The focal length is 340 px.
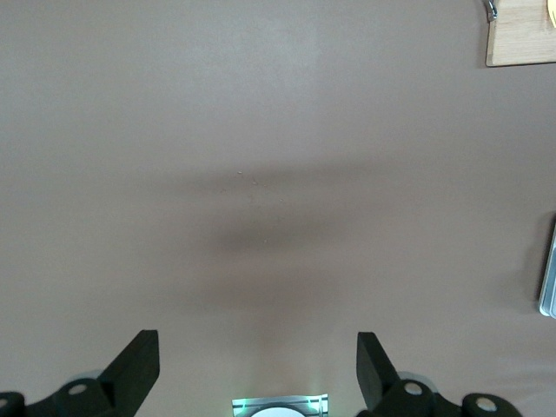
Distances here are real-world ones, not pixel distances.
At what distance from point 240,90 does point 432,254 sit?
0.428 metres

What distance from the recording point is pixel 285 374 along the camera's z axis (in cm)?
66.7

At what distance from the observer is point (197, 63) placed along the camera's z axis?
48.6 cm

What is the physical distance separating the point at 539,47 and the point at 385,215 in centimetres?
33.2

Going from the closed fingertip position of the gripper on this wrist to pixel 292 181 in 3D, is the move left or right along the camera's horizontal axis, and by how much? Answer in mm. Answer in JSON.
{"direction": "right", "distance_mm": 29}

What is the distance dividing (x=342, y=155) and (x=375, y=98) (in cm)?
9.8

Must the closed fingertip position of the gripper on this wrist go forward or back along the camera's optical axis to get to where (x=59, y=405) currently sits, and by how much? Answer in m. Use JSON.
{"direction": "back", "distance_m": 0.067}

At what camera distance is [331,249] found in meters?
0.585

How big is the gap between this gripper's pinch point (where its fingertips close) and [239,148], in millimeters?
400

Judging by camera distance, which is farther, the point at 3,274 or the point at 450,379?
the point at 450,379

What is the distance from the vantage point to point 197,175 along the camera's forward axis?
1.761ft

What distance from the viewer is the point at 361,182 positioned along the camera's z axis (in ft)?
1.802

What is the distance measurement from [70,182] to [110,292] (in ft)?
0.665

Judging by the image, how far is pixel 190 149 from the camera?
52.4cm

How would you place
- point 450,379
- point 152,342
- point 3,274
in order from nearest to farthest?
point 152,342 → point 3,274 → point 450,379

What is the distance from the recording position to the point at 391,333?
64.4 cm

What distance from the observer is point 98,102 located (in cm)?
49.8

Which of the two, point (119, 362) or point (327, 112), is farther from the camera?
point (327, 112)

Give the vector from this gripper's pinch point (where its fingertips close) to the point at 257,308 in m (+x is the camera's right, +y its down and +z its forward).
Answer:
(-0.032, 0.115, 0.453)

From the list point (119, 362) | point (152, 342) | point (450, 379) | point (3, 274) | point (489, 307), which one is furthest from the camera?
point (450, 379)

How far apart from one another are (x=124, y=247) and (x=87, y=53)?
0.302 m

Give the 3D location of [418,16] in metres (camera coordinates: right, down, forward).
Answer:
(0.196, -0.280, 0.476)

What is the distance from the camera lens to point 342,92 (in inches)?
19.88

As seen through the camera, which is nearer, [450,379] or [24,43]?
[24,43]

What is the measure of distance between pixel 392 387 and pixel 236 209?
1.521 ft

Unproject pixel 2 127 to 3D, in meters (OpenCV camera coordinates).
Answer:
(-0.420, -0.128, 0.504)

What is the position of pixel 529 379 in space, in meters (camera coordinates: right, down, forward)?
(0.514, 0.345, 0.691)
